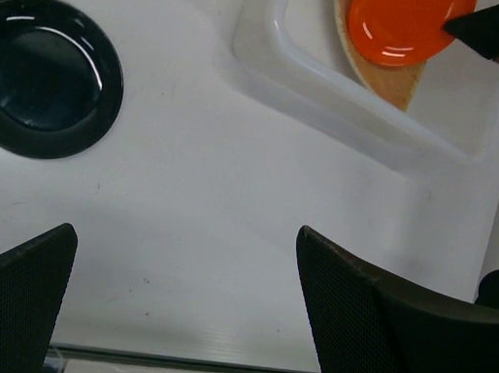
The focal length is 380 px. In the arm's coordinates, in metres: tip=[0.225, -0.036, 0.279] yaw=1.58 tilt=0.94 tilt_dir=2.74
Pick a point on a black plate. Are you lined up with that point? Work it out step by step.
Black plate: at (38, 77)
Spot straight below the gripper: (66, 191)
Gap right in the picture ≈ -0.027 m
Gap up in the picture ≈ 0.109 m
Picture right, in the arm's axes = (cos(yaw), sin(yaw)) = (cos(1.58), sin(1.58)) = (-0.009, 1.000)
Picture up, in the arm's axes = (-sin(yaw), cos(yaw)) = (-1.000, -0.009)
Move = gap right * picture right + gap up * picture up = -0.027 * (-0.009, 1.000) + 0.109 * (-1.000, -0.009) = (-0.109, -0.028) m
New position = tip + move = (0.225, -0.036) + (-0.109, -0.028) = (0.116, -0.064) m
Length of the move = sqrt((-0.109)^2 + (-0.028)^2) = 0.113 m
Lined up (within 0.02 m)? 0.113 >= 0.02, so no
